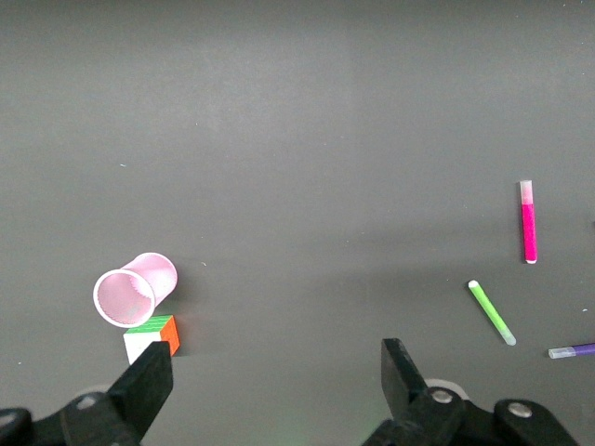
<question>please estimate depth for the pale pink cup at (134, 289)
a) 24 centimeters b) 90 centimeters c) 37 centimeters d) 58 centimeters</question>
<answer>d</answer>
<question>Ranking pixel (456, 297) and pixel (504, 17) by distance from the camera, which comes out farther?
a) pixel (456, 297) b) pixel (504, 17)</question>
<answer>a</answer>
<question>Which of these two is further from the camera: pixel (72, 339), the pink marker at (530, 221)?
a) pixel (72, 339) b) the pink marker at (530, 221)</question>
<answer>a</answer>
